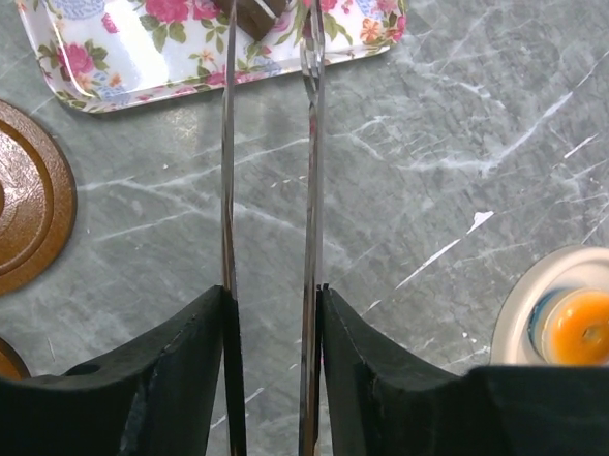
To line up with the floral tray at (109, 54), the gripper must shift left.
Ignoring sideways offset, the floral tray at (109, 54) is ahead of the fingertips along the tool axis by 14.2 centimetres.
